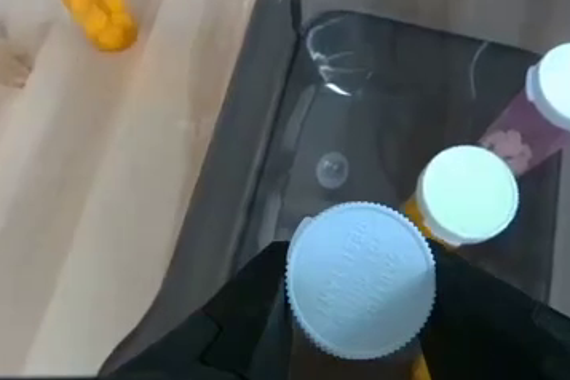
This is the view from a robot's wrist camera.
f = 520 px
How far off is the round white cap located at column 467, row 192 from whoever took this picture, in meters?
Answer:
0.139 m
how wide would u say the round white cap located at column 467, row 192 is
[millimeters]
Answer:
27 mm
